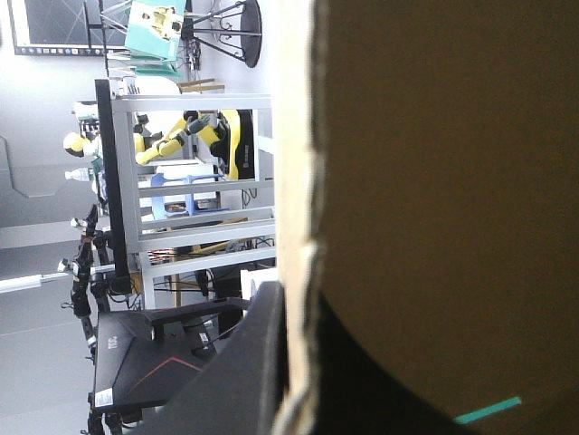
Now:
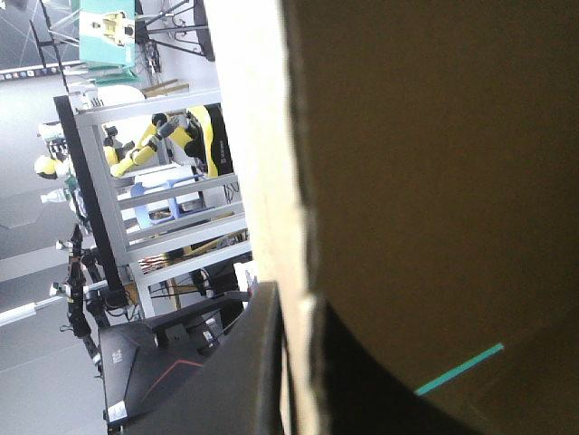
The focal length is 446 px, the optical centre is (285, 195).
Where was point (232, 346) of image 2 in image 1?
on the gripper
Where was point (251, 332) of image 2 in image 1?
on the gripper
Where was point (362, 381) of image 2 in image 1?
on the gripper
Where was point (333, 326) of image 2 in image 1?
on the gripper
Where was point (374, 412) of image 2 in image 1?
on the gripper
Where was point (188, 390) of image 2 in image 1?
on the gripper
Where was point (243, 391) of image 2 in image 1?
on the gripper
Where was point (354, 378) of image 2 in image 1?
on the gripper
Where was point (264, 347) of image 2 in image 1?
on the gripper
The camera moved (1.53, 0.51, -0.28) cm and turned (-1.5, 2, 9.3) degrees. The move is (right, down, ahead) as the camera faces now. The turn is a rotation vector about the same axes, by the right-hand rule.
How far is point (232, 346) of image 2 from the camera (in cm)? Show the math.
Match in image 1: it moves with the camera, so can't triangulate
Depth ≈ 8.4 cm
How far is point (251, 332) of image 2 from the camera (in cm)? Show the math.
Match in image 1: it moves with the camera, so can't triangulate
Depth ≈ 8.8 cm
